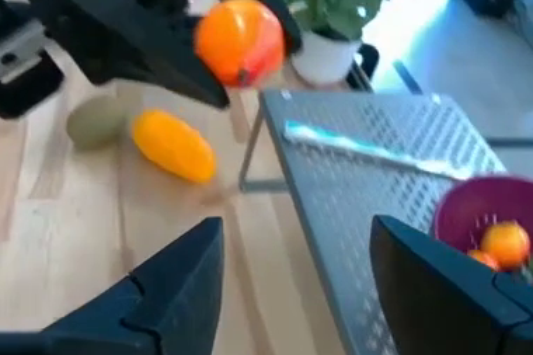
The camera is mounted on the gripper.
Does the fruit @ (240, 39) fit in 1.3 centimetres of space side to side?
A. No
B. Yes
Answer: A.
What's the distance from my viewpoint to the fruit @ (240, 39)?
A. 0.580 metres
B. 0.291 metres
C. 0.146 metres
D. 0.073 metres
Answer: C.
